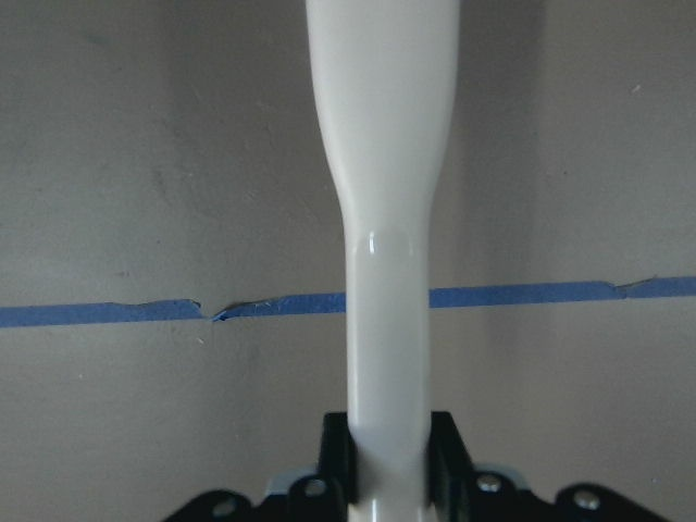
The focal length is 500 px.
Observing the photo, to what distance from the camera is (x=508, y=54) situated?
197 mm

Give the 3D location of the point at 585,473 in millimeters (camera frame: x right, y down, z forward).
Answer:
(125, 117, 270)

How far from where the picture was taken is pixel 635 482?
274mm

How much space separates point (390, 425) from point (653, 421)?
0.196 m

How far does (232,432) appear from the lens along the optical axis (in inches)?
9.96

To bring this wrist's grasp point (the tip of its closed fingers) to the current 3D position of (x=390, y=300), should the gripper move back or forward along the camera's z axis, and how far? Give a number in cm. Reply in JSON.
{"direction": "back", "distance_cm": 2.5}

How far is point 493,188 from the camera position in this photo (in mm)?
215

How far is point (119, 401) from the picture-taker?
24.5 centimetres

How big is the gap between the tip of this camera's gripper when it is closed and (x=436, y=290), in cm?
8.8

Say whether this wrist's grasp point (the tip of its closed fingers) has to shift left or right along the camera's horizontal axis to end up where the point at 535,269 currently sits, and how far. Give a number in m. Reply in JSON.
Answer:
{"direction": "right", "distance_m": 0.071}

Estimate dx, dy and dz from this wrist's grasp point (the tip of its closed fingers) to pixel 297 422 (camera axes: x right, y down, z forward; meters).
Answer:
(-0.040, 0.023, 0.093)

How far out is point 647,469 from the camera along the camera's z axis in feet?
0.889

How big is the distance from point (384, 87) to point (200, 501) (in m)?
0.105

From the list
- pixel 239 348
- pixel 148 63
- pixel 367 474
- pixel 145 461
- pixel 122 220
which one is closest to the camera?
pixel 367 474

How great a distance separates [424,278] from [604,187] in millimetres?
123

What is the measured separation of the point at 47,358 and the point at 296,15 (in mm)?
190

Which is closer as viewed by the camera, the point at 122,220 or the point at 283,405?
the point at 122,220

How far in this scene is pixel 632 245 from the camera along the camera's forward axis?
0.226 meters

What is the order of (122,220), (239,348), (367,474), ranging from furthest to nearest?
(239,348) > (122,220) > (367,474)

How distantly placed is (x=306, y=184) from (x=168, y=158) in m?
0.057

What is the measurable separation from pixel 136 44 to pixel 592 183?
19.3cm

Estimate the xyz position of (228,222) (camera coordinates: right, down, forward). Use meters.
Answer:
(-0.054, -0.015, 0.216)

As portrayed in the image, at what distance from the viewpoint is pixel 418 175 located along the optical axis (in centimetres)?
13.5

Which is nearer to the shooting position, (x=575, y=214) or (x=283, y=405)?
(x=575, y=214)

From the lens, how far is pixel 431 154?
13.6 cm

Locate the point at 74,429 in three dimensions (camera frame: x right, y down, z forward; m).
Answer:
(-0.139, 0.085, 0.249)

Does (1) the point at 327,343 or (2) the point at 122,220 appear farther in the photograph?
(1) the point at 327,343
